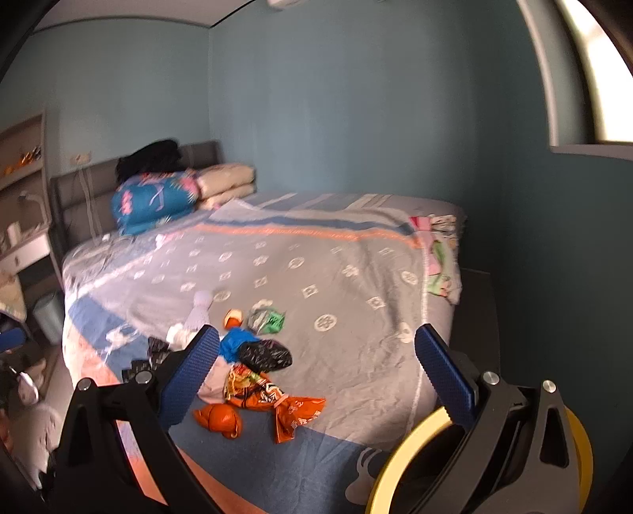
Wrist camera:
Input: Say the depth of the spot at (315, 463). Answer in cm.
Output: around 20.6 cm
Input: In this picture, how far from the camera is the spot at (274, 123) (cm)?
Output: around 189.6 cm
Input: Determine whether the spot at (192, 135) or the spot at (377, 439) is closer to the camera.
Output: the spot at (377, 439)
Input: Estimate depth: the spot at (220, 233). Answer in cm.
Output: around 100.5 cm
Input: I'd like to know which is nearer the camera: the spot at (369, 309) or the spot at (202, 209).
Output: the spot at (369, 309)
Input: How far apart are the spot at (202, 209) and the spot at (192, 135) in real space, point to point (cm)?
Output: around 107.4 cm
